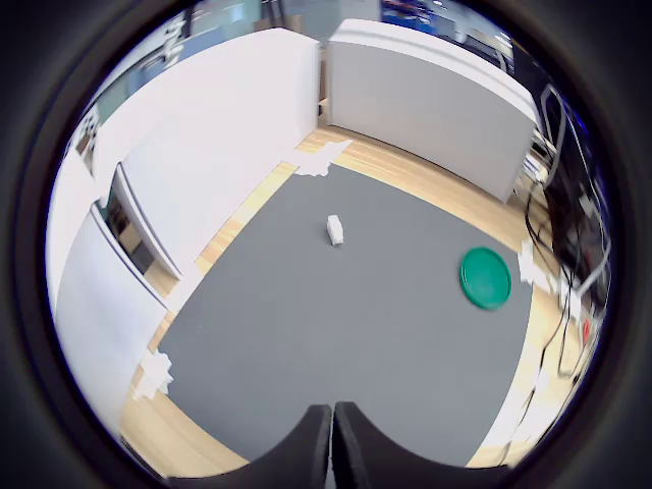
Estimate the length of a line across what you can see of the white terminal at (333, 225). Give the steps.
Physical span ≈ 3.3 cm
Opposite edges: (331, 215), (338, 243)
Apparent span = √((338 - 331)² + (243 - 215)²) = 29 px
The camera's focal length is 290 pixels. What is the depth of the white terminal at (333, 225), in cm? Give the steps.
Depth = focal length × physical span / apparent span = 290 × 3.3 / 29 = 33.0 cm
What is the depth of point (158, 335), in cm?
25.9
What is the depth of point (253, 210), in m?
0.36
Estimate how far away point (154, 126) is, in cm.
16.3
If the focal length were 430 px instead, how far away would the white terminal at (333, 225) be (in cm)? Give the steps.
Depth = focal length × physical span / apparent span = 430 × 3.3 / 29 = 48.9 cm
